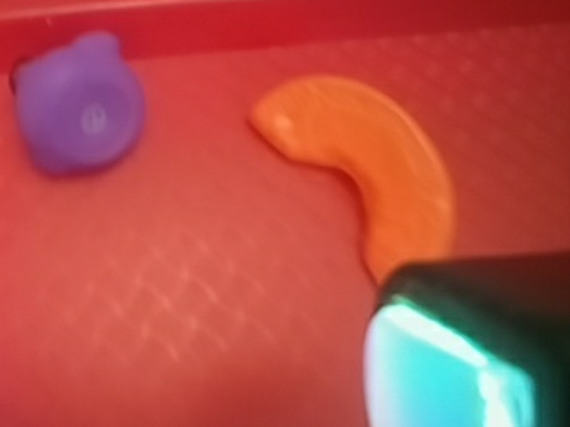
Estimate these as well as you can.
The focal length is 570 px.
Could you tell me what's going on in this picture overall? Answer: A blurry close-up looks down on a red, textured surface with a raised edge along the top. A rounded purple object sits at the upper left and a curved orange piece lies near the middle. A dark part with a shiny turquoise face, probably the gripper's, pokes in at the lower right.
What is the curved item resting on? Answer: The curved orange item is resting on a red, textured surface.
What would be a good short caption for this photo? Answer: Purple and orange objects on a red surface
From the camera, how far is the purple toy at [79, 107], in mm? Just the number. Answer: 125
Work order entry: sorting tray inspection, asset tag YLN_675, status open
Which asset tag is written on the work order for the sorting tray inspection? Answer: YLN_675
